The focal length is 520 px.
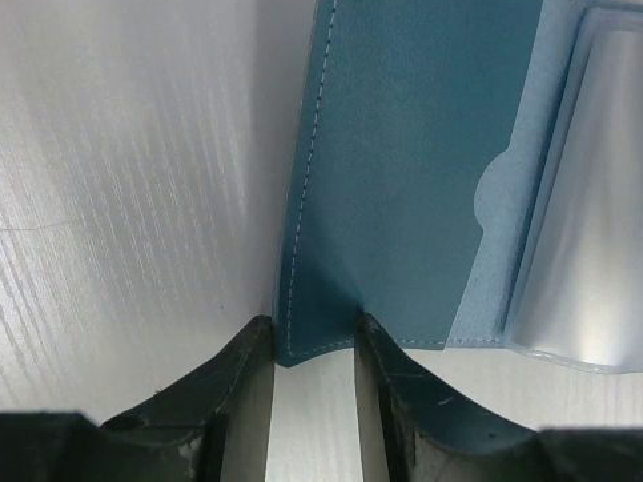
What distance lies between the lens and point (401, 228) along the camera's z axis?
14.6cm

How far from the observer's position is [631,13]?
5.35 inches

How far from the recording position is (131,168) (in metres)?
0.13

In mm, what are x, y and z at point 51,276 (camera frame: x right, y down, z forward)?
(-71, 9, 134)

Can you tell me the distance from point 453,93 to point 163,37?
75mm

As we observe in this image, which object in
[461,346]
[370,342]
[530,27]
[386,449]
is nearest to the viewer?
[386,449]

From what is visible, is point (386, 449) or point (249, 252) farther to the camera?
point (249, 252)

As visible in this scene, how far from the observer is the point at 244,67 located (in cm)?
13.0

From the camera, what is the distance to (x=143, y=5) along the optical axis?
12.2 centimetres

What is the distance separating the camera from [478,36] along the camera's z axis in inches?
5.34

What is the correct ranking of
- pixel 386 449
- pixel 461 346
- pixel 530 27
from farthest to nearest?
pixel 461 346 > pixel 530 27 > pixel 386 449

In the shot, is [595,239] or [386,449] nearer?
[386,449]

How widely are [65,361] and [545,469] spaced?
14.0 centimetres

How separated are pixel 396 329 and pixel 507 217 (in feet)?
0.15

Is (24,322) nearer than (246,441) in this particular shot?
No

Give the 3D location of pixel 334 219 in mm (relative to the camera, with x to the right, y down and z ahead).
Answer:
(4, -6, 141)

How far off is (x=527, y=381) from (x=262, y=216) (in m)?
0.11

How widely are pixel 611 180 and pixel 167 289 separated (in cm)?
12.5

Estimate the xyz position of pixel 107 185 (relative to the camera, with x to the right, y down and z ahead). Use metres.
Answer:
(-0.054, -0.014, 0.131)

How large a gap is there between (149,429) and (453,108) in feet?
0.36

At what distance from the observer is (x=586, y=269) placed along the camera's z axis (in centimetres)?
14.9

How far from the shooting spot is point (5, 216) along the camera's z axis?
12.8cm

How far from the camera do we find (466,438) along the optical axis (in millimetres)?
39
